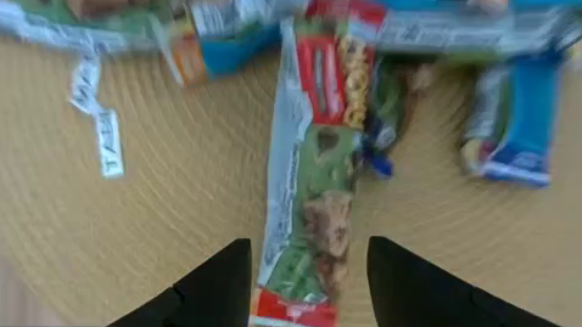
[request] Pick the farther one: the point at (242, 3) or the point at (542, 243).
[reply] point at (542, 243)
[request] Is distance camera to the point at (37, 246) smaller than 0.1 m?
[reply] no
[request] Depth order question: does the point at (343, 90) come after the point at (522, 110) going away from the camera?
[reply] no
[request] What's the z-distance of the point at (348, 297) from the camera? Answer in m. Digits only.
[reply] 0.170
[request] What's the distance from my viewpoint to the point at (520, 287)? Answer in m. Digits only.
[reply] 0.177
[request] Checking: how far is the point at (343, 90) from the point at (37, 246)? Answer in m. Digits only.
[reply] 0.143
